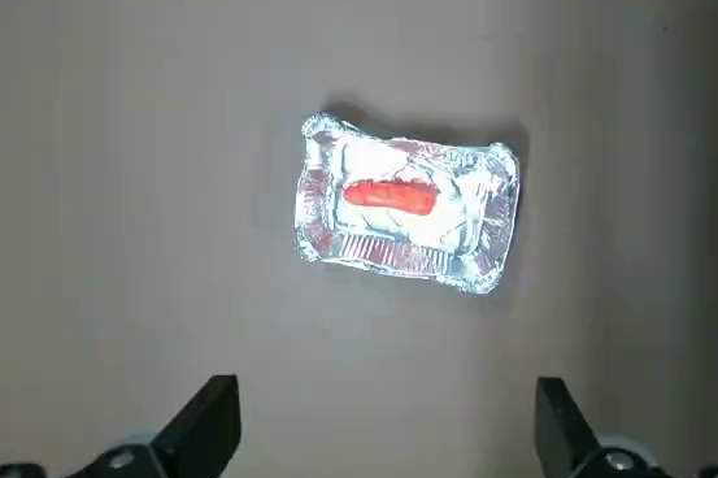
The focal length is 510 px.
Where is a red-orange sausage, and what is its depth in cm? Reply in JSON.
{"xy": [391, 196], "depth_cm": 52.7}
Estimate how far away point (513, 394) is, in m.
0.603
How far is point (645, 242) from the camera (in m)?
0.547
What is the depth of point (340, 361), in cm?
60.7
